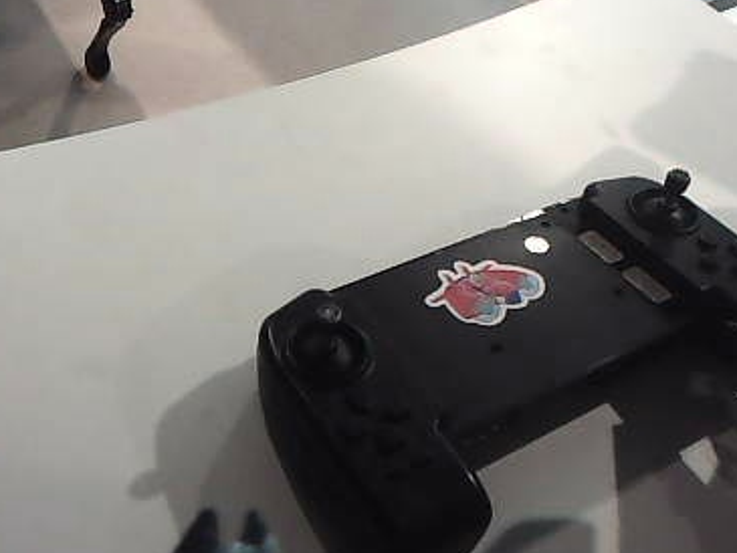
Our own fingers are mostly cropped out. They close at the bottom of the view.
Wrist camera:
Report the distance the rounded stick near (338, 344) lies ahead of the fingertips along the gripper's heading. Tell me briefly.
19.9 cm along the approach axis.
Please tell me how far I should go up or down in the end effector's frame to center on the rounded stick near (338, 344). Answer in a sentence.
It's 13.5 cm down.
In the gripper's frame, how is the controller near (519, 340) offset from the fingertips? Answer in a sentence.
It's 8.8 cm right, 15.1 cm down and 22.2 cm forward.
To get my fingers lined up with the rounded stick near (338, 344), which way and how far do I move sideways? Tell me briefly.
Roughly 1.6 cm right.
